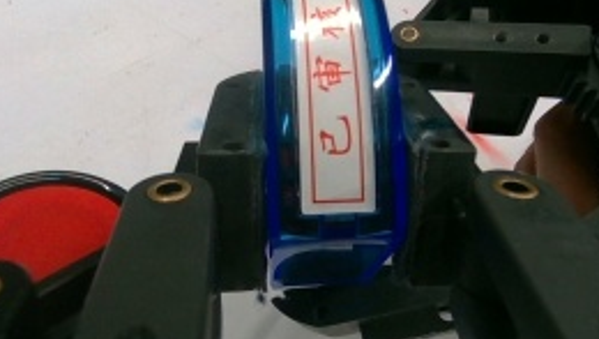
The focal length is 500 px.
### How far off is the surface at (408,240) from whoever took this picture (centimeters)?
About 8.6 cm.

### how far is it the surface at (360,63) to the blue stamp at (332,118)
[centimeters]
About 1.2 cm.

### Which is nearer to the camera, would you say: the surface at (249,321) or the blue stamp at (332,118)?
The blue stamp at (332,118).

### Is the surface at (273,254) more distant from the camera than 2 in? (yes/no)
Yes.

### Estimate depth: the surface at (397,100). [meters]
About 0.089 m.

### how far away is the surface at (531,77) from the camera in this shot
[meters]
About 0.128 m.

